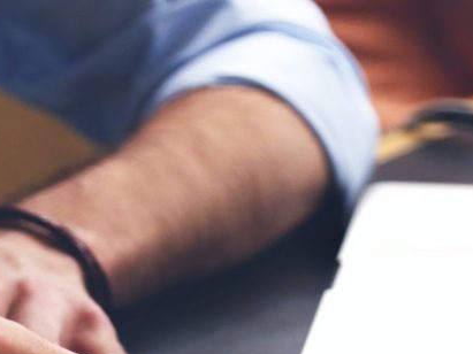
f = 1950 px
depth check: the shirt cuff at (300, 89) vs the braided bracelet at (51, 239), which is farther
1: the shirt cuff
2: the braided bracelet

1

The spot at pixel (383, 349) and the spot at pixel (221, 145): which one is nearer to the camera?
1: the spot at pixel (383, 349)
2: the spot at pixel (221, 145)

1

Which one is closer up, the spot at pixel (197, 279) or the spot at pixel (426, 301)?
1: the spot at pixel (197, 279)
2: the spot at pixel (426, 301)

2

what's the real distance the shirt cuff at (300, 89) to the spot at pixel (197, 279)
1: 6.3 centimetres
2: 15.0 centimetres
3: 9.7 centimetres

2

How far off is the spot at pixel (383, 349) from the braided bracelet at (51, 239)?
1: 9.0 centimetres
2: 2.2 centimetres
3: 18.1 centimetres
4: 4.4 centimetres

3

